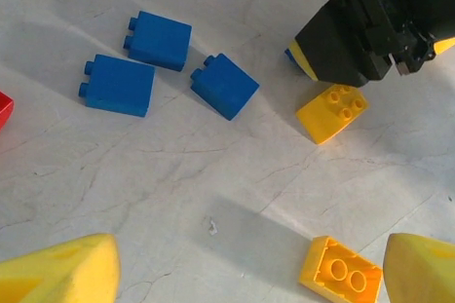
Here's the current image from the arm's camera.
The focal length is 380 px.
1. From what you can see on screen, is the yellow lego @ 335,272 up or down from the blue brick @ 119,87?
down
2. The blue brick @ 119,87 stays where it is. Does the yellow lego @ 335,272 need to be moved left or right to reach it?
left
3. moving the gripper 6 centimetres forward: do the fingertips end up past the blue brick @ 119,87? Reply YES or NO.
NO
